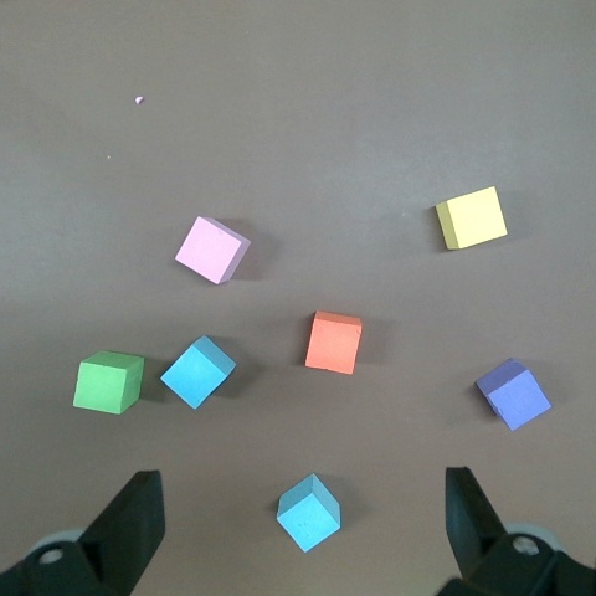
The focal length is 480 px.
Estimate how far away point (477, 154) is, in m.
0.618
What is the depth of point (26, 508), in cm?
67.7
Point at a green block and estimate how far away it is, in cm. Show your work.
Position in the image: (108, 375)
Edges: (78, 377), (140, 387)
Span in the image = √((140 − 78)² + (387 − 377)²) = 63 px
Actual span ≈ 7.5 cm
Distance = focal length × actual span / span in the image = 480 × 7.5 / 63 = 57.1 cm
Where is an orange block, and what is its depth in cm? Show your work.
Position in the image: (335, 332)
Edges: (311, 338), (357, 346)
Span in the image = √((357 − 311)² + (346 − 338)²) = 47 px
Actual span ≈ 5.7 cm
Distance = focal length × actual span / span in the image = 480 × 5.7 / 47 = 58.2 cm
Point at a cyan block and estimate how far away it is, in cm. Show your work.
Position in the image: (307, 515)
Edges: (291, 488), (325, 536)
Span in the image = √((325 − 291)² + (536 − 488)²) = 59 px
Actual span ≈ 7.8 cm
Distance = focal length × actual span / span in the image = 480 × 7.8 / 59 = 63.5 cm
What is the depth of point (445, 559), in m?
0.689
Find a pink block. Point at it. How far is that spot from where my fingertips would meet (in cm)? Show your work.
Where the fingertips would meet: pixel (305, 474), depth ≈ 16.4 cm
Pink block: pixel (214, 248), depth ≈ 57.1 cm
Forward = object depth − fingertip depth = 57.1 − 16.4 = 40.7 cm
Right of the fingertips ≈ -13.5 cm
Down from the fingertips ≈ -12.0 cm
Total distance = √(forward² + right² + down²) = √(40.7² + (-13.5)² + (-12.0)²) = 44.5 cm
